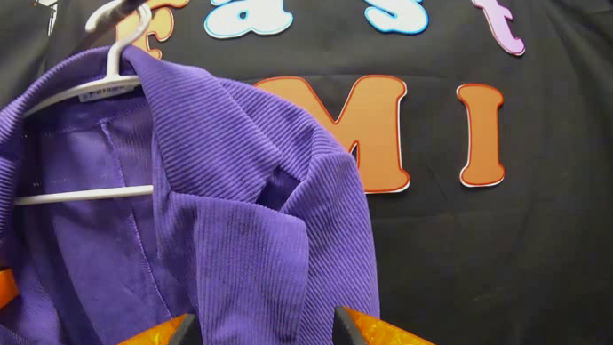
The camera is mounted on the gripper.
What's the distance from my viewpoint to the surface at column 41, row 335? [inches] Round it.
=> 4 in
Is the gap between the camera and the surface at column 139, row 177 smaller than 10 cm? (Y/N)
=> N
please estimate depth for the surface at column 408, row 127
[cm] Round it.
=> 68 cm
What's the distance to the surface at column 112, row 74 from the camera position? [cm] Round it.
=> 17 cm
